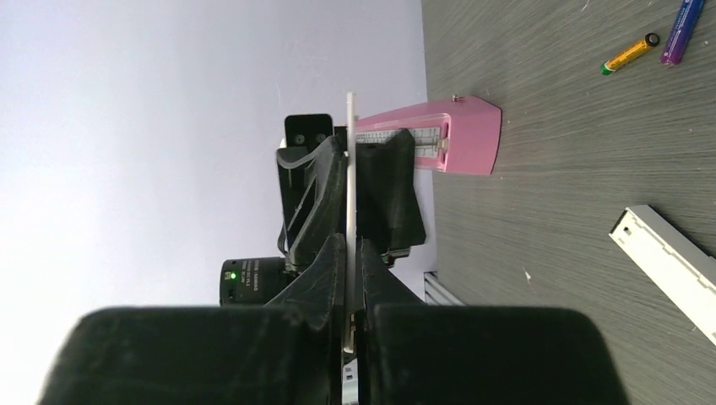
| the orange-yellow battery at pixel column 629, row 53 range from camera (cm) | 26.4 |
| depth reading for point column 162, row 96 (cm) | 72.9 |
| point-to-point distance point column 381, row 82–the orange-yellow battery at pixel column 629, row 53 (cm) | 56.4 |
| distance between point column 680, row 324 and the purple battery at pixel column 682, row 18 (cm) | 20.4 |
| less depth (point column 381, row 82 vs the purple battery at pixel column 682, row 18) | purple battery at pixel column 682, row 18 |
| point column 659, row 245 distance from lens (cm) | 24.1 |
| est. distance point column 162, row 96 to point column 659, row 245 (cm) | 80.9 |
